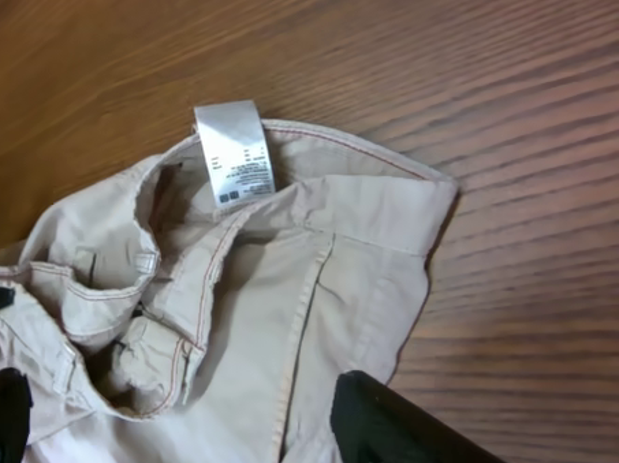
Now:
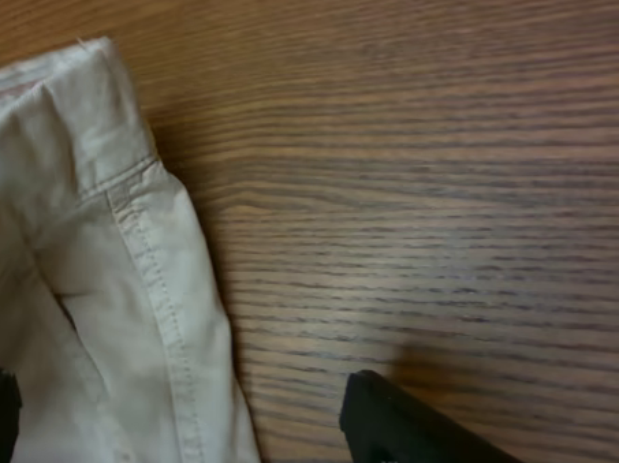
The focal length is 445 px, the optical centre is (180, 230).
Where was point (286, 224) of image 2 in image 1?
[122, 115]
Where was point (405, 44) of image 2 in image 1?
[148, 21]
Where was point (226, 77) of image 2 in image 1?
[87, 58]
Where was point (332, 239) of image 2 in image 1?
[138, 114]
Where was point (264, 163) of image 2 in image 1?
[110, 92]
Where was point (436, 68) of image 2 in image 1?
[160, 28]
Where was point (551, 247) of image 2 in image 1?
[202, 88]
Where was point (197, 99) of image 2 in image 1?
[79, 73]
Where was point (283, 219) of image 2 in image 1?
[121, 113]
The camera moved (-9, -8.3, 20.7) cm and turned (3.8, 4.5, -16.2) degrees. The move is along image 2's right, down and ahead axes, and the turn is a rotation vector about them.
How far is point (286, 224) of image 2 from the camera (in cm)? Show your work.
In image 1: (122, 115)
Lens distortion: small
Corrected for the turn = (122, 115) rotated by (-3.8, -4.5, 16.2) degrees = (118, 128)
Parallax in x = 118 - 286 = -168 px
Pixels from centre = 118 - 180 = -62 px
Depth = (focal length * move right - pixels from centre * move ahead) / parallax = (445 * (-9) - (-62) * 20.7) / (-168) = (-4005 - (-1283.4)) / (-168) = -2721.6 / (-168) = 16.2 cm
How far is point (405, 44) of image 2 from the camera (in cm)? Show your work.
In image 1: (148, 21)
Lens distortion: small
Corrected for the turn = (148, 21) rotated by (-3.8, -4.5, 16.2) degrees = (169, 50)
Parallax in x = 169 - 405 = -236 px
Pixels from centre = 169 - 180 = -11 px
Depth = (focal length * move right - pixels from centre * move ahead) / parallax = (445 * (-9) - (-11) * 20.7) / (-236) = (-4005 - (-227.7)) / (-236) = -3777.3 / (-236) = 16.0 cm
